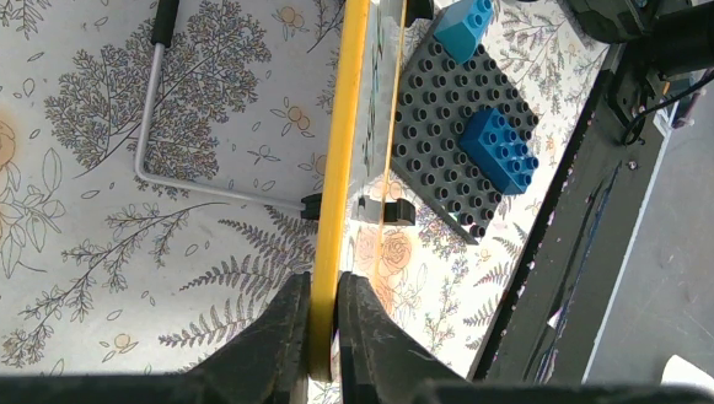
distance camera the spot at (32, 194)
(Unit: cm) approx. 24.4 centimetres
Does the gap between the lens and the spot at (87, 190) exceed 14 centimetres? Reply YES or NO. YES
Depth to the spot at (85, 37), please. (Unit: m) approx. 0.260 metres
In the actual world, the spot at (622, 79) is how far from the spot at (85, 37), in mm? approx. 480 millimetres
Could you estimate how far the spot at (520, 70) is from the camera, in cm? approx. 45.5 centimetres
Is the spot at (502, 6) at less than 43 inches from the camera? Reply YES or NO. YES
